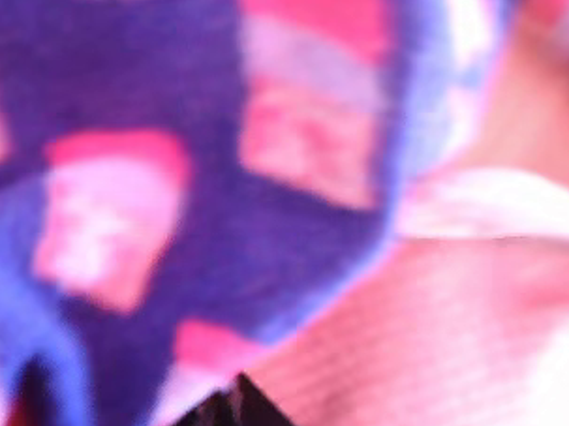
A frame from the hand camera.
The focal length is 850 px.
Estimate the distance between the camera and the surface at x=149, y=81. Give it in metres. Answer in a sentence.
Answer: I'd say 0.093 m.
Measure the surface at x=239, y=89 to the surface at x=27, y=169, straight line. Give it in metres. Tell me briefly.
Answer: Looks like 0.025 m.
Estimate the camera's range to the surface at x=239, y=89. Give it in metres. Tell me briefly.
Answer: About 0.093 m from the camera.
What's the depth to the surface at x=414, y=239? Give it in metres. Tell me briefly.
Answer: Close to 0.131 m.
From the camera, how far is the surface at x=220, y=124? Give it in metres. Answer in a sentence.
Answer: I'd say 0.094 m.
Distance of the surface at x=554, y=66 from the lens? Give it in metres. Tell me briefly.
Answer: Somewhere near 0.156 m.
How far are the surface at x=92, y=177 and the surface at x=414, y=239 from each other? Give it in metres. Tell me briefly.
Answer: roughly 0.057 m
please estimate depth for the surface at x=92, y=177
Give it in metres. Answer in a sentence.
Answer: The depth is 0.091 m.
